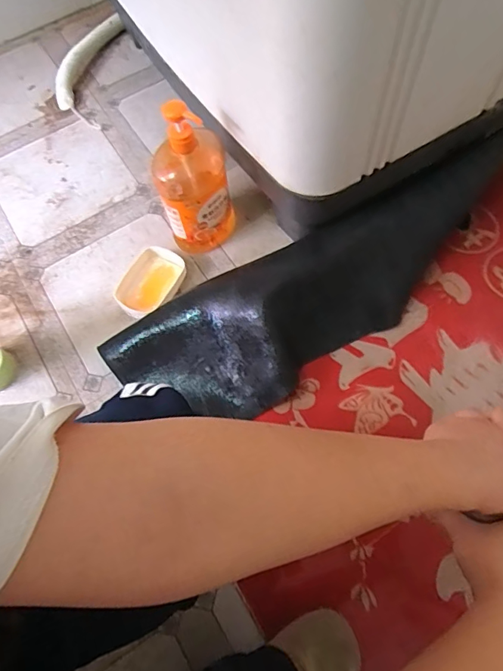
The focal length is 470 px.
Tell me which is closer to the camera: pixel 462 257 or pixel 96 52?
pixel 462 257

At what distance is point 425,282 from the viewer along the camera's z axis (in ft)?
2.54

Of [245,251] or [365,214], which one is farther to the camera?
[245,251]

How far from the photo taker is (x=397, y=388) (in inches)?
28.22

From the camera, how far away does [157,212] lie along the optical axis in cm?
89.3

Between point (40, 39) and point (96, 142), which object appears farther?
point (40, 39)

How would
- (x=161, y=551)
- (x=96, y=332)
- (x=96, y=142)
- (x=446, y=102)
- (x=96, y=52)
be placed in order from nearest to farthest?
1. (x=161, y=551)
2. (x=446, y=102)
3. (x=96, y=332)
4. (x=96, y=142)
5. (x=96, y=52)

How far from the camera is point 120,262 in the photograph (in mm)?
830

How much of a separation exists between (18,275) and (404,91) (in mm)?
693

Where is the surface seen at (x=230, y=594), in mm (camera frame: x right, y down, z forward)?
(-27, 344, 621)

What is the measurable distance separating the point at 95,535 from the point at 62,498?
20 mm

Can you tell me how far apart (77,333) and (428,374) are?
576 mm

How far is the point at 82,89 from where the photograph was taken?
100.3 cm

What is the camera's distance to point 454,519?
1.309ft

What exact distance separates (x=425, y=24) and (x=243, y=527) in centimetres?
50.8

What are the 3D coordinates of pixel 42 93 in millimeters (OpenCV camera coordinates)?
(-459, -532, 1028)

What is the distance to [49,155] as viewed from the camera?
952 millimetres

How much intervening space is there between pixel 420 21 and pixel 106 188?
2.064 ft

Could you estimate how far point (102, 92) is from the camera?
101.4 cm

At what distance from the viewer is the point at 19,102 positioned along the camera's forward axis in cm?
102.7

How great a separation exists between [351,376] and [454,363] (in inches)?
6.38

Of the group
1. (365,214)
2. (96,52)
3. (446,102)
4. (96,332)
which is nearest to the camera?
(446,102)

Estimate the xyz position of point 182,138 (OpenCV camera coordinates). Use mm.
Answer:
(-96, -272, 646)
